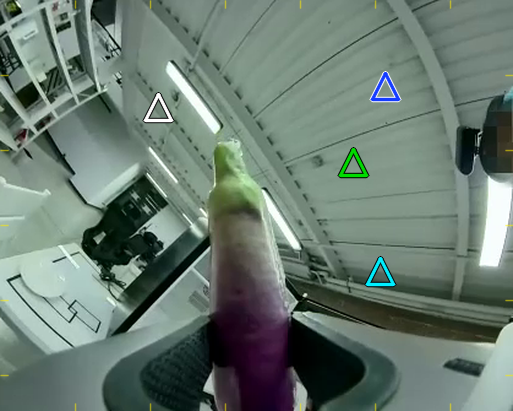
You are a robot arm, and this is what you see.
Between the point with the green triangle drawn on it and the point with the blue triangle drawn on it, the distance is 0.84 metres.
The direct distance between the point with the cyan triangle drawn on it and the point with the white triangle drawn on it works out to 5.27 metres.
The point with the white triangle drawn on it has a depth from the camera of 3.51 metres.
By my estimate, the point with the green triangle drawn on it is 1.89 metres from the camera.
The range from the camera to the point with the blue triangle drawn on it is 1.22 metres.
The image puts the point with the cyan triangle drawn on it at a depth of 2.61 metres.
